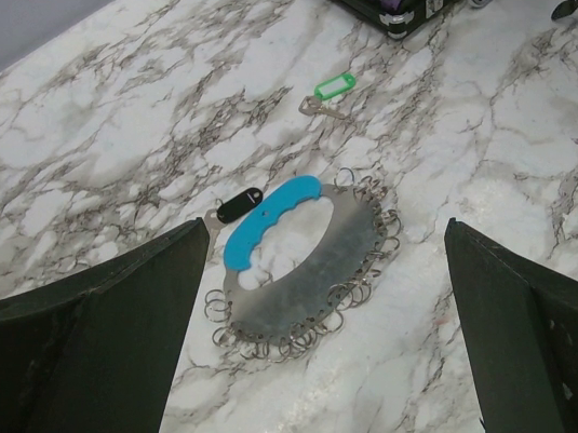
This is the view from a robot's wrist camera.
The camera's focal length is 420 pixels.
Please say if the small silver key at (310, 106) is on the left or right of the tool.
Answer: left
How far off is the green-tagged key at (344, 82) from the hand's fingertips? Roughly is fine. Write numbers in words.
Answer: thirty-five centimetres
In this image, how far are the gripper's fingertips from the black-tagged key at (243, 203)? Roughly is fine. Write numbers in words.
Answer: twenty-eight centimetres
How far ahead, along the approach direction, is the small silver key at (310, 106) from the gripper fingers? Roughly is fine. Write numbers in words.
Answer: twenty-eight centimetres
